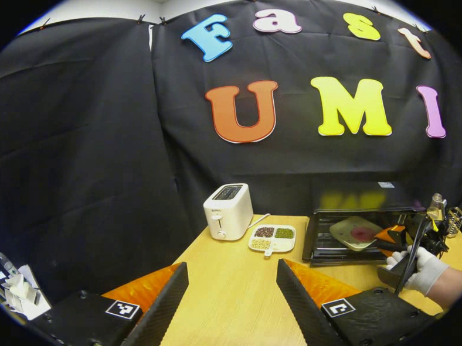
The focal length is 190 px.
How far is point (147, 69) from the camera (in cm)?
63.3
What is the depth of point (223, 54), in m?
0.63
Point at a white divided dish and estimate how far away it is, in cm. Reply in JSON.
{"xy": [273, 238], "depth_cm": 57.5}
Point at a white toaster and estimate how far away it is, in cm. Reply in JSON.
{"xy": [228, 212], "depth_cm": 57.1}
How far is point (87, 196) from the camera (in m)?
0.55
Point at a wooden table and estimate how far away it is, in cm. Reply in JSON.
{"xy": [230, 304], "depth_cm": 36.0}
